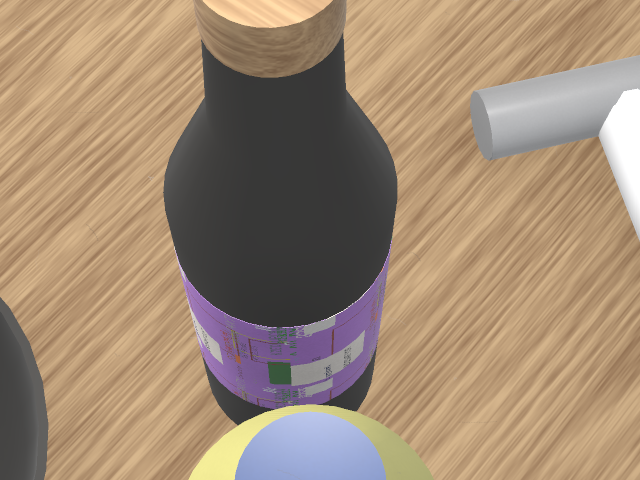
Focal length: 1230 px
Question: The bottle @ <281, 210> is it farther from camera than the surface at <365, 295>? (yes/no)
Answer: no

Question: Quick check: how far is the surface at <205, 260> from the surface at <306, 324>? Reply in plain English.
Answer: About 1.4 inches apart.

Question: Depth reading at the surface at <205, 260>? Reply in plain English.
Answer: Somewhere near 11.9 inches.

Question: the surface at <325, 425> vs the surface at <306, 324>, which is further away
Reply in plain English.
Answer: Probably the surface at <306, 324>.

